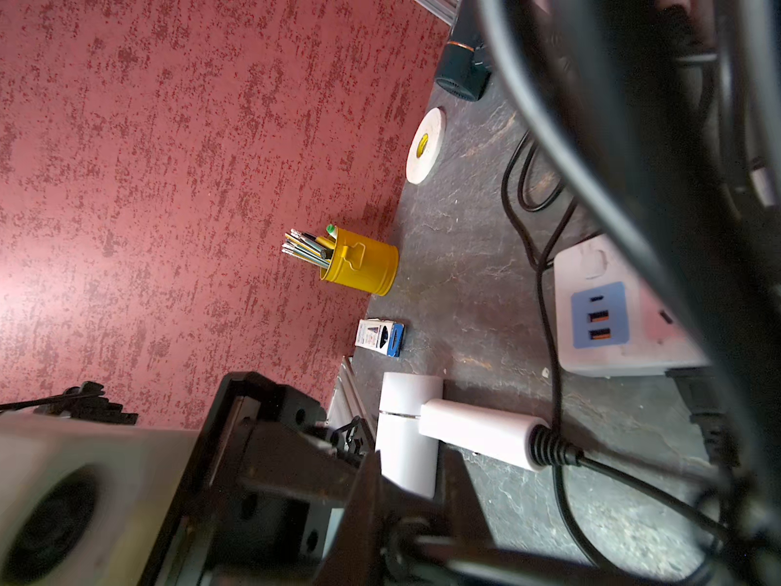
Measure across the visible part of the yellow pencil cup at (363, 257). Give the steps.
Actual size ≈ 8.5 cm
Edge pixels: (353, 287), (370, 238)
Size in pixels = √((370 - 353)² + (287 - 238)²) = 52 px
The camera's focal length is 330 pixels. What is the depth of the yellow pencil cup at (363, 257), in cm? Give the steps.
Distance from the camera = focal length · actual size / size in pixels = 330 · 8.5 / 52 = 53.9 cm
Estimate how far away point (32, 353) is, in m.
0.544
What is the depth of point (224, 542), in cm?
11.0
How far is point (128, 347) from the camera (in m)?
0.594
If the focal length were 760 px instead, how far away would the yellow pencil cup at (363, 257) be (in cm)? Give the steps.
Distance from the camera = focal length · actual size / size in pixels = 760 · 8.5 / 52 = 124.2 cm
